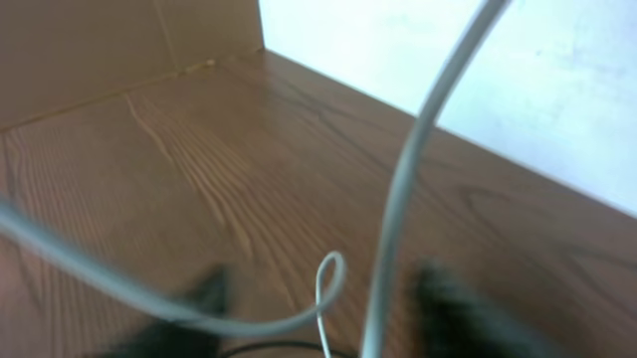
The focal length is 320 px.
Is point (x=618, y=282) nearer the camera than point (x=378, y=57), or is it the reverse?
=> point (x=618, y=282)
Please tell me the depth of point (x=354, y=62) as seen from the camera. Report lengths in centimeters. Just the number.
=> 58.4
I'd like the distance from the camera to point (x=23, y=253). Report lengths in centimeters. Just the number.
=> 35.8
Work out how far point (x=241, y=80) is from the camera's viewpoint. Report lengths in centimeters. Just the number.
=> 66.9
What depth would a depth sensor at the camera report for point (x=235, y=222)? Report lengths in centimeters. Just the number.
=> 37.9
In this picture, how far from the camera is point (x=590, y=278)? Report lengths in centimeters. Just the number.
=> 30.6
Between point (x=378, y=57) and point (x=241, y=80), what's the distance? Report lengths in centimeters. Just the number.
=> 29.0
